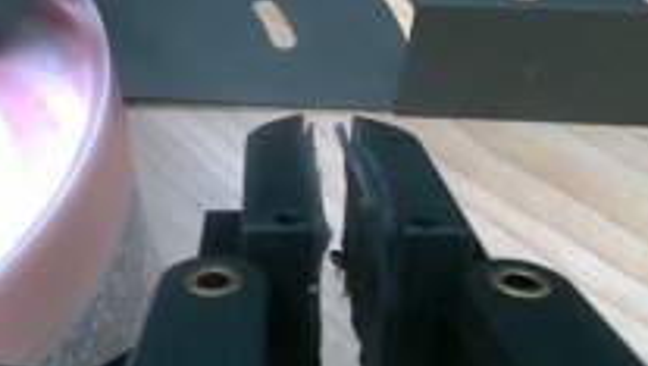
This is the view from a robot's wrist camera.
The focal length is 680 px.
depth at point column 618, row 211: 17.8 cm.
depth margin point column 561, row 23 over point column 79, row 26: 5.8 cm.
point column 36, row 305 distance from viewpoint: 9.0 cm.
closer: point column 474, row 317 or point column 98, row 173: Point column 474, row 317.
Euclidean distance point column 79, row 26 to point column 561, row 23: 11.2 cm.
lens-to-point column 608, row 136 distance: 19.2 cm.
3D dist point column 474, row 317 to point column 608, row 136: 14.0 cm.
